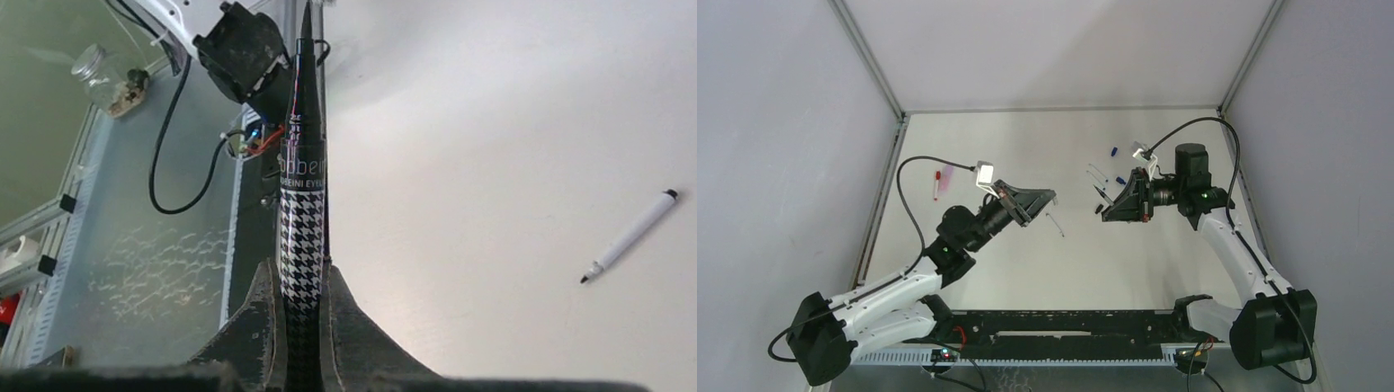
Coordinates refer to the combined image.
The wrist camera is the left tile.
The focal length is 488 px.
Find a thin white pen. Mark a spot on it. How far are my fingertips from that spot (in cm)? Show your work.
Where the fingertips would meet: pixel (305, 274), depth ≈ 14.9 cm
Thin white pen: pixel (631, 235), depth ≈ 33.3 cm
Ahead = object depth − fingertip depth = 33.3 − 14.9 = 18.4 cm
Right of the fingertips ≈ 22.3 cm
Down from the fingertips ≈ -0.5 cm
Straight-line distance = √(ahead² + right² + down²) = √(18.4² + 22.3² + (-0.5)²) = 28.9 cm
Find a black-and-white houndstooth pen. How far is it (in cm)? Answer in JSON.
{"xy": [303, 213], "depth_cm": 10.1}
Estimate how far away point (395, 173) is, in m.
0.482
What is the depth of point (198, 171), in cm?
67.6
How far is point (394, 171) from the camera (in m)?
0.484
